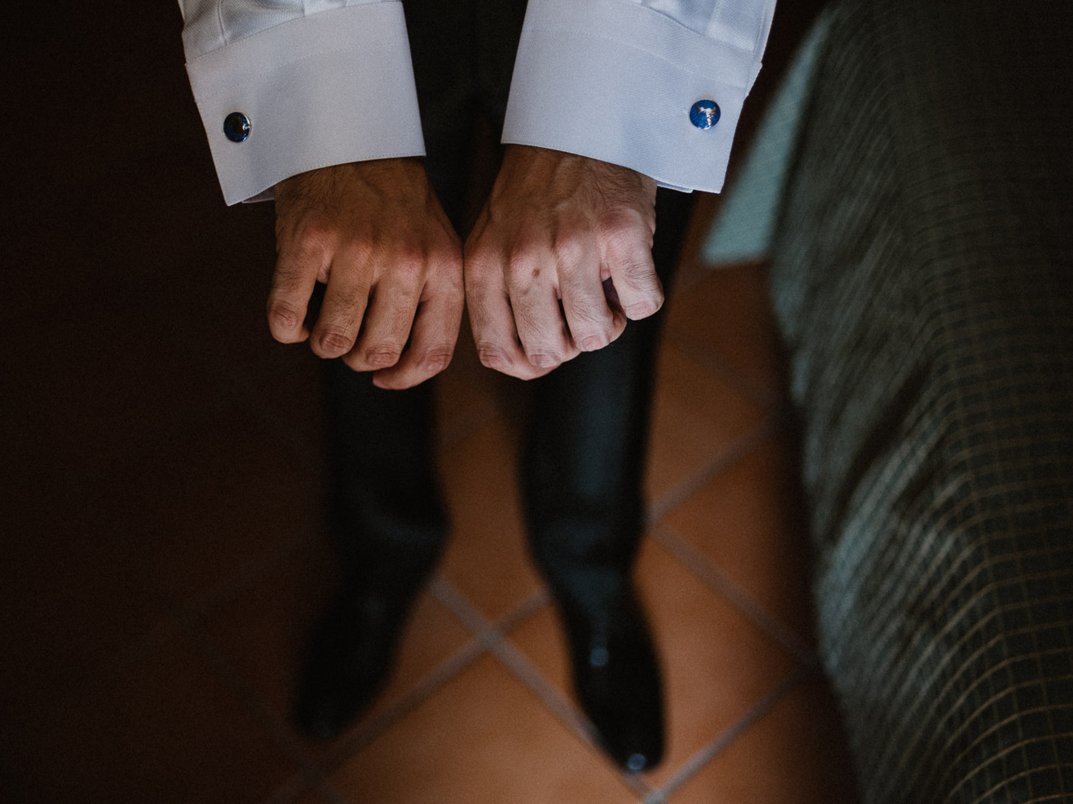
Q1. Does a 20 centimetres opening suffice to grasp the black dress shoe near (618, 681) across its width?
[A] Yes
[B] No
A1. A

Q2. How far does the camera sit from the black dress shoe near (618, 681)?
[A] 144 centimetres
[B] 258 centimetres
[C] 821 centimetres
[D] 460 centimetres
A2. A

